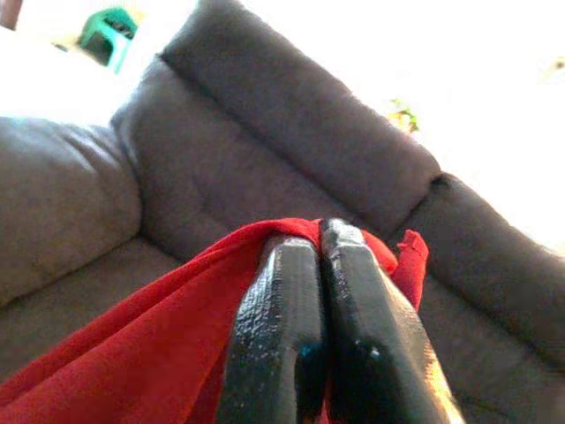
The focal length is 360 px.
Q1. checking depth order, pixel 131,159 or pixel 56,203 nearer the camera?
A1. Pixel 56,203

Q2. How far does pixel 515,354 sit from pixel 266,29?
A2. 36.8 in

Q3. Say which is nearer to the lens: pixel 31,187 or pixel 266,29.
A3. Pixel 31,187

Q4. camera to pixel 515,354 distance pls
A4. 33.5 in

